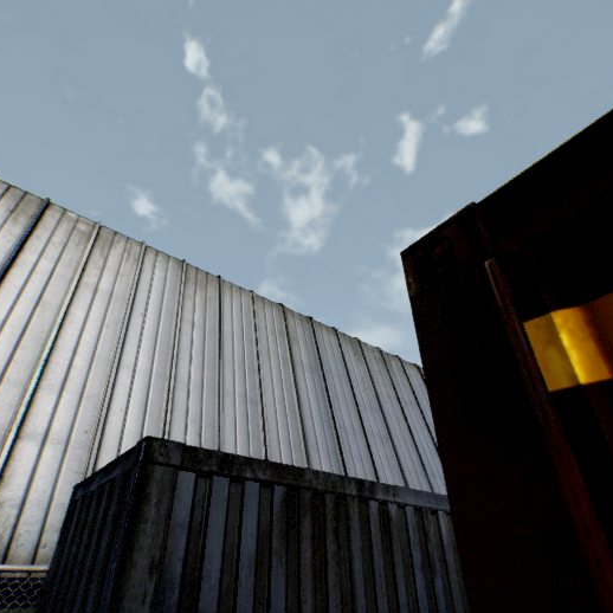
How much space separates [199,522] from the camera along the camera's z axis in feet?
8.90

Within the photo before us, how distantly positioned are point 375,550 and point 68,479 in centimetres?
611

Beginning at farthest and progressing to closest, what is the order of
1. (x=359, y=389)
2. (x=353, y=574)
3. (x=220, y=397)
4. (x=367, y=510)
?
(x=359, y=389)
(x=220, y=397)
(x=367, y=510)
(x=353, y=574)

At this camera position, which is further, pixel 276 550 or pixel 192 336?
pixel 192 336

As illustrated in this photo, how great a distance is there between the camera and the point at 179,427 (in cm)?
891

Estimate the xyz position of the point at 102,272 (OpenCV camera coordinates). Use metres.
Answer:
(-5.87, -0.94, 10.65)

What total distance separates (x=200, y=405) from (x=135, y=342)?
240cm

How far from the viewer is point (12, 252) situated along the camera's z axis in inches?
358

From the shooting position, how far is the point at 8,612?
16.9ft

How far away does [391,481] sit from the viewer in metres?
12.6

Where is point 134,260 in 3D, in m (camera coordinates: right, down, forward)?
(-5.46, -1.41, 11.81)

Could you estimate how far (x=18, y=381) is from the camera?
7.31m

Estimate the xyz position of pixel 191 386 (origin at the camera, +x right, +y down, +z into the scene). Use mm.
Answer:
(-3136, 2184, 9966)

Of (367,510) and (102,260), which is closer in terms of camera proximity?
(367,510)

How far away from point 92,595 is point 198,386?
781 cm

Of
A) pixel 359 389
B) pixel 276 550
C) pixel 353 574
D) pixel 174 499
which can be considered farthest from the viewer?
pixel 359 389

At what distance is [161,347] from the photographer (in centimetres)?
1021

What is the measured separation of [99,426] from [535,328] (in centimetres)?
873

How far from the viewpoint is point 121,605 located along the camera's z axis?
6.99ft

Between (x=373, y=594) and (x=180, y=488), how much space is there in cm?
214

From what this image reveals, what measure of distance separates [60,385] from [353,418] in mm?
9370

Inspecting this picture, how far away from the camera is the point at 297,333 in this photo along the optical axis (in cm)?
1497

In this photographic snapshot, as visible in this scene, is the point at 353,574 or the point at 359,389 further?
the point at 359,389
